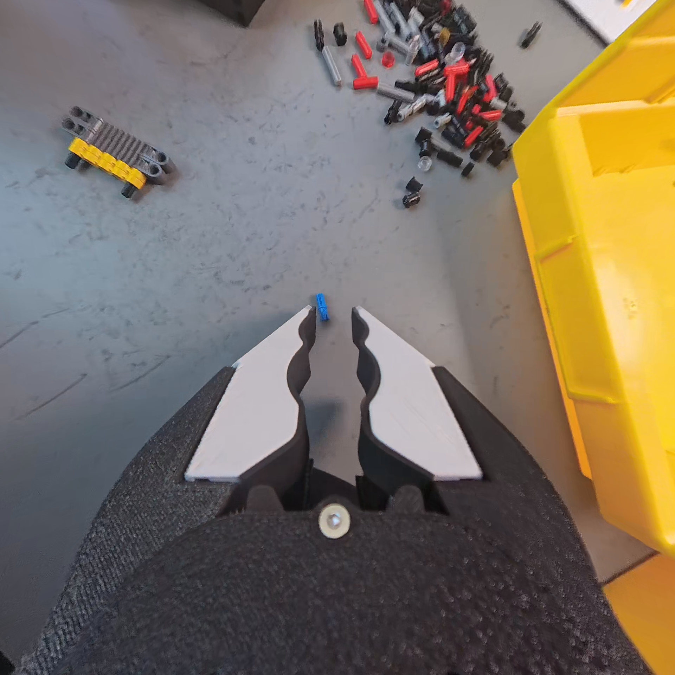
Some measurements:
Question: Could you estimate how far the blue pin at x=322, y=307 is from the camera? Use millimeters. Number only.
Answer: 161

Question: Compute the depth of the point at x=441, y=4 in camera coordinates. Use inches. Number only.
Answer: 7.3

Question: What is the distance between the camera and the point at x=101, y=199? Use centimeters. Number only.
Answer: 15.7

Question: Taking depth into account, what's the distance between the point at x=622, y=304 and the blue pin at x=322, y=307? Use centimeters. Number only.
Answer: 14.1

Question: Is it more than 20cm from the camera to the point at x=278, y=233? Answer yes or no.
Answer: No

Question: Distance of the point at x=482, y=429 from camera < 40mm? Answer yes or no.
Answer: No

